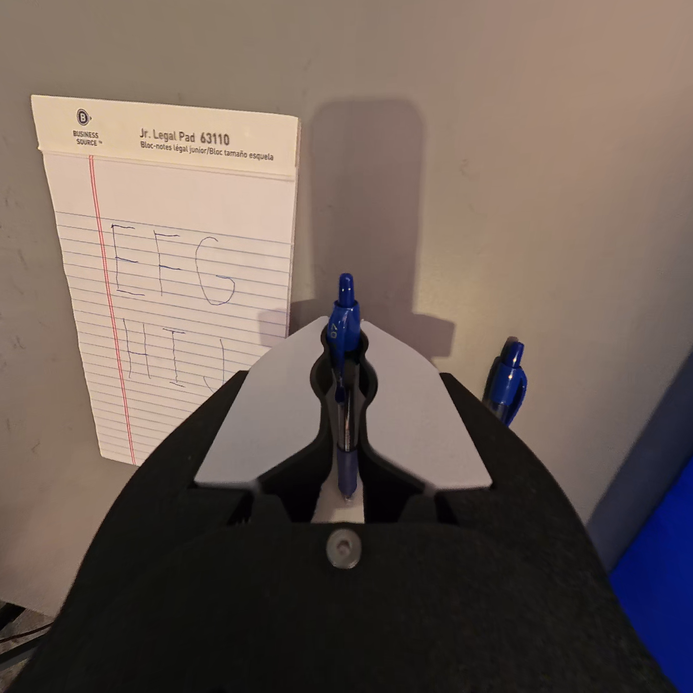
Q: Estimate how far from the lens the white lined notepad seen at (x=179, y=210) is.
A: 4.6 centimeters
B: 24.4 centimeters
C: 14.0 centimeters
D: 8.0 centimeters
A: C
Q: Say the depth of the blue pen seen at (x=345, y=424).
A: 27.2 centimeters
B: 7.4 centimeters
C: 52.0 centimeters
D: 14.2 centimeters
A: D
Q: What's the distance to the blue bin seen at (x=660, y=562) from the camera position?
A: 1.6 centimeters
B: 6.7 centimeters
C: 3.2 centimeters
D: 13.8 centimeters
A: D
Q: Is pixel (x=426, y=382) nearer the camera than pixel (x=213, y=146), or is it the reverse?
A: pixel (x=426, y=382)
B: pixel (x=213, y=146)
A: A
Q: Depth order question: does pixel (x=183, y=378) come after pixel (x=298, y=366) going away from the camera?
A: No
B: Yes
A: B
